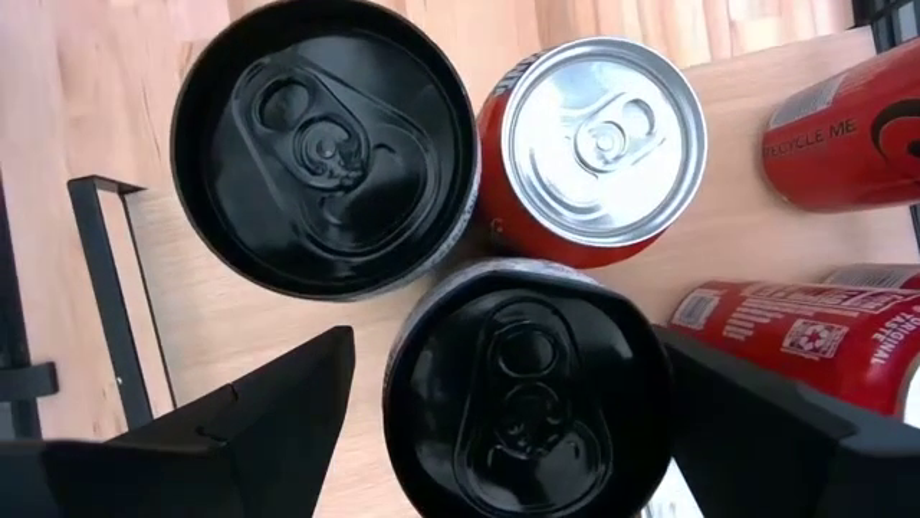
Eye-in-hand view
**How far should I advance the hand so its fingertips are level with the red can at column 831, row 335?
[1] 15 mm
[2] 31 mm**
2

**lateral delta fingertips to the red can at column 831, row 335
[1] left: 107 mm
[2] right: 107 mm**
2

